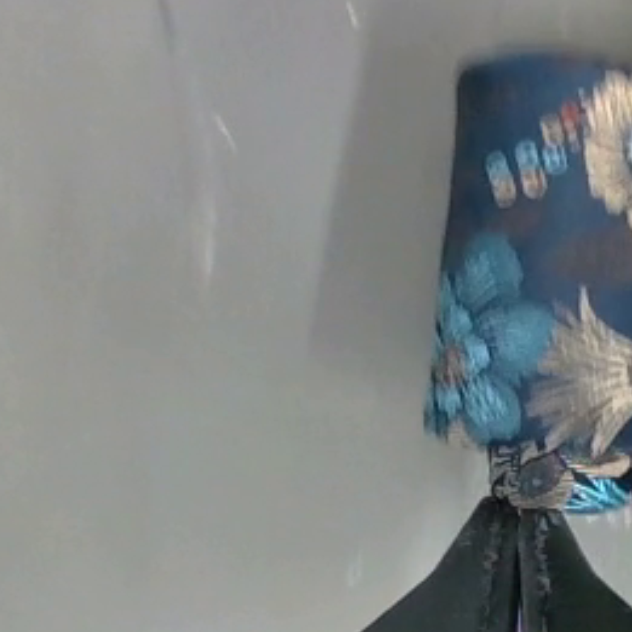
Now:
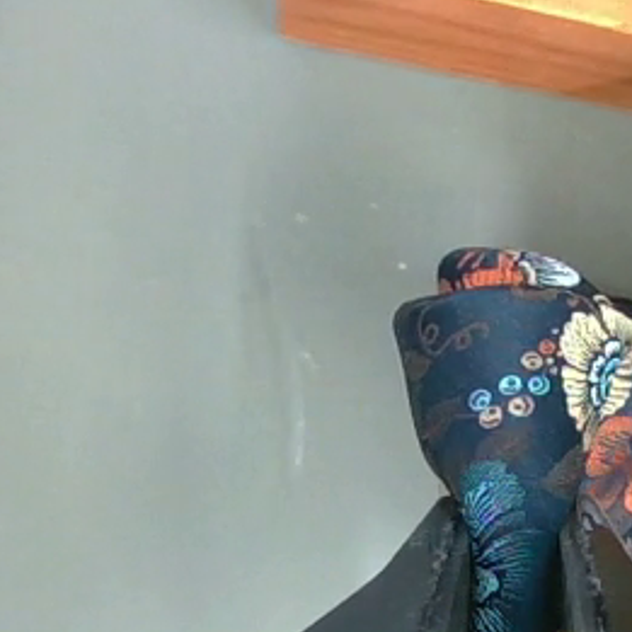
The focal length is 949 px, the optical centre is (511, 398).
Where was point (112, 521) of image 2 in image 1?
out of view
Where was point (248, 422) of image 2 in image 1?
[141, 209]
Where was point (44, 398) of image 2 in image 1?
out of view
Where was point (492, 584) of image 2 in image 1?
moved
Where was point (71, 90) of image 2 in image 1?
out of view
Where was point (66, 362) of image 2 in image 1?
out of view
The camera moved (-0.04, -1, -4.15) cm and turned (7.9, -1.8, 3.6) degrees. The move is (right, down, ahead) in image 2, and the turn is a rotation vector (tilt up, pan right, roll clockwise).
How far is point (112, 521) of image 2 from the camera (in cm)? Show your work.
Match in image 1: out of view, so can't triangulate
Estimated depth ≈ 18.6 cm
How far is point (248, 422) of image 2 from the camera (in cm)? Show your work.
Match in image 1: (141, 209)
Lens distortion: small
With the camera's turn undone = (141, 209) rotated by (-7.9, 1.8, -3.6) degrees = (174, 365)
Shift in x = 174 - 248 = -74 px
Pixels from centre = 174 - 511 = -337 px
Depth = (focal length * move right - pixels from centre * move ahead) / shift = (949 * (-0.04) - (-337) * (-4.15)) / (-74) = (-37.96 - 1398.55) / (-74) = -1436.51 / (-74) = 19.4 cm
